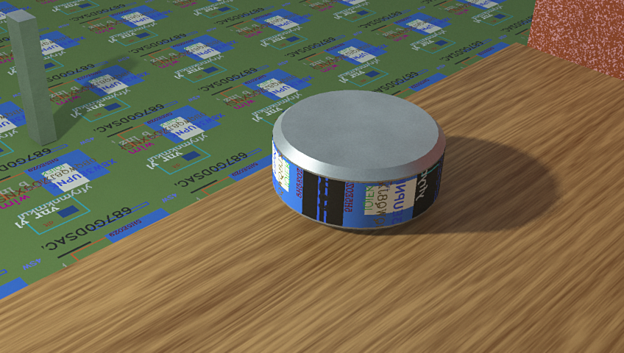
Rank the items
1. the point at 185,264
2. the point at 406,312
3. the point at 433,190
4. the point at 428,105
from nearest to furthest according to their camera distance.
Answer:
the point at 406,312 → the point at 185,264 → the point at 433,190 → the point at 428,105

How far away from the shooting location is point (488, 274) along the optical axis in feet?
1.15

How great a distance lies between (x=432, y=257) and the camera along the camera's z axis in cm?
36.0

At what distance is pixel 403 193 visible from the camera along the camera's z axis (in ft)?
1.19

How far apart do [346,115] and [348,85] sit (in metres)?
1.70

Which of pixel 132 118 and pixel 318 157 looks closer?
pixel 318 157

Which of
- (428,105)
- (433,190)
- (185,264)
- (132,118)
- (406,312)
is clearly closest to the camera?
(406,312)

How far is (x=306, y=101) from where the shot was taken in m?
0.41

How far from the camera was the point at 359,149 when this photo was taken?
0.37 m

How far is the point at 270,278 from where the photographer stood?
34.4 cm

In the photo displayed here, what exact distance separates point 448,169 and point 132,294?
0.18 m

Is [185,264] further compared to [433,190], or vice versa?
[433,190]

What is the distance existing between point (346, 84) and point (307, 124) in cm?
171.0

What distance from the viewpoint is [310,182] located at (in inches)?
14.28

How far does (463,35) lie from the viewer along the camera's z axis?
7.798ft

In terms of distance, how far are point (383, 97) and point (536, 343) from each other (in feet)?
0.51

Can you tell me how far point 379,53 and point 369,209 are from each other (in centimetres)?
193.3

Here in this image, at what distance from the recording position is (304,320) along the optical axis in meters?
0.32

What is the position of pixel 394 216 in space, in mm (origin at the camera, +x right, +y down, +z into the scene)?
(38, 19, 368)

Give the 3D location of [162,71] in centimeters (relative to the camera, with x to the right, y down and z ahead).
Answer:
(-40.0, -28.0, 211.3)

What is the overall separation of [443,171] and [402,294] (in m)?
0.10

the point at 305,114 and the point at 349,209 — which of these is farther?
the point at 305,114

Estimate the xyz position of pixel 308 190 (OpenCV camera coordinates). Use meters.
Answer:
(-0.002, 0.006, 0.366)
